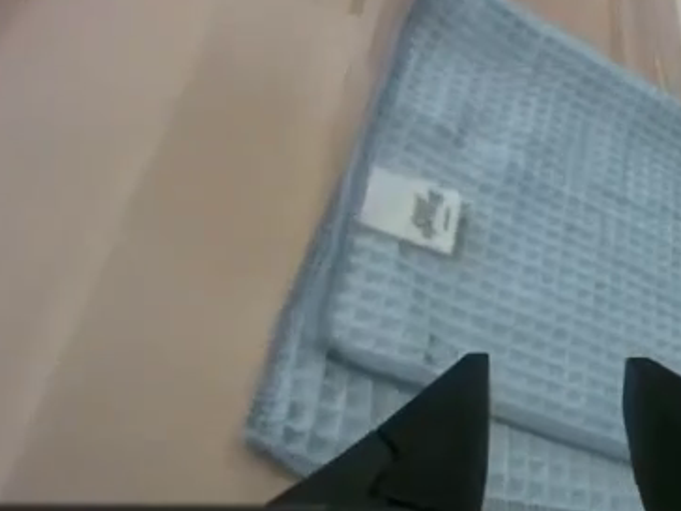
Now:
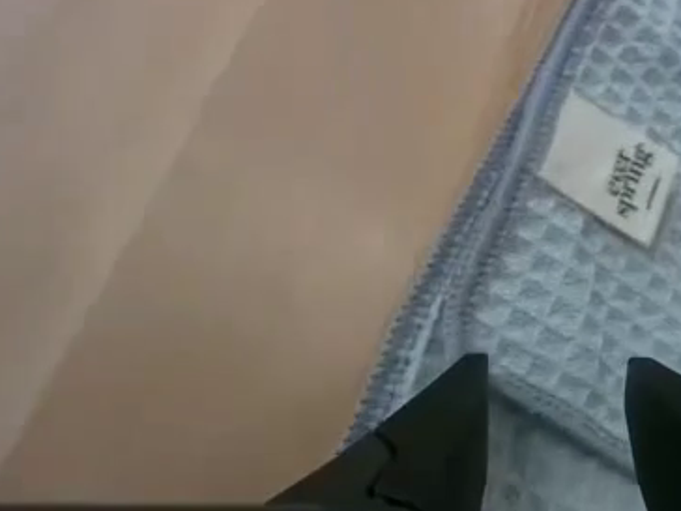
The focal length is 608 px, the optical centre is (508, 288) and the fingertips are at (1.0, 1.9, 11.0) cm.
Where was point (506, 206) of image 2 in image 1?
[340, 245]
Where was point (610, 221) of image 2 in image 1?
[419, 243]
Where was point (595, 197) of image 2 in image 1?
[404, 229]
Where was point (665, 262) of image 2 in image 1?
[470, 264]
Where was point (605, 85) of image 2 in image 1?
[399, 156]
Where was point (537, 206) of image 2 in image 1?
[362, 241]
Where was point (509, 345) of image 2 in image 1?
[358, 332]
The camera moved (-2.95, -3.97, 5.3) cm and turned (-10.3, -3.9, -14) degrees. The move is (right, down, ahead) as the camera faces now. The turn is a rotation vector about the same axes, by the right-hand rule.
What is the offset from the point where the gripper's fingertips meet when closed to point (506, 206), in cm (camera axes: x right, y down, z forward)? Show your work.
Same point in image 1: (340, 245)
Lens distortion: small
Without the rotation = (340, 245) rotated by (10.3, 3.9, 14) degrees = (408, 99)
Shift in y = 99 - 206 = -107 px
Pixels from centre = 99 - 288 = -189 px
Depth = (focal length * move down - pixels from centre * move ahead) / shift = (608 * (-3.97) - (-189) * 5.3) / (-107) = (-2413.76 - (-1001.7)) / (-107) = -1412.06 / (-107) = 13.2 cm
Right of the camera = (x - centre x) * depth / focal length = (506 - 508) * 13.2 / 608 = 0.0 cm
Down from the camera = (y - centre y) * depth / focal length = (206 - 288) * 13.2 / 608 = -1.8 cm
Offset = (right, down, depth) - fingertips = (0.0, -1.8, 13.2) - (1.0, 1.9, 11.0) = (-1.0, -3.7, 2.2) cm
Between the fingers? no
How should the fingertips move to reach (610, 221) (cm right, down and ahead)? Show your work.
Same point in image 1: (419, 243)
Lens distortion: small
Without the rotation = (419, 243) rotated by (10.3, 3.9, 14) degrees = (486, 116)
Shift in x = 486 - 610 = -124 px
Pixels from centre = 486 - 508 = -22 px
Depth = (focal length * move right - pixels from centre * move ahead) / shift = (608 * (-2.95) - (-22) * 5.3) / (-124) = (-1793.6 - (-116.6)) / (-124) = -1677 / (-124) = 13.5 cm
Right of the camera = (x - centre x) * depth / focal length = (610 - 508) * 13.5 / 608 = 2.3 cm
Down from the camera = (y - centre y) * depth / focal length = (221 - 288) * 13.5 / 608 = -1.5 cm
Offset = (right, down, depth) - fingertips = (2.3, -1.5, 13.5) - (1.0, 1.9, 11.0) = (1.3, -3.4, 2.5) cm
Between the fingers? no
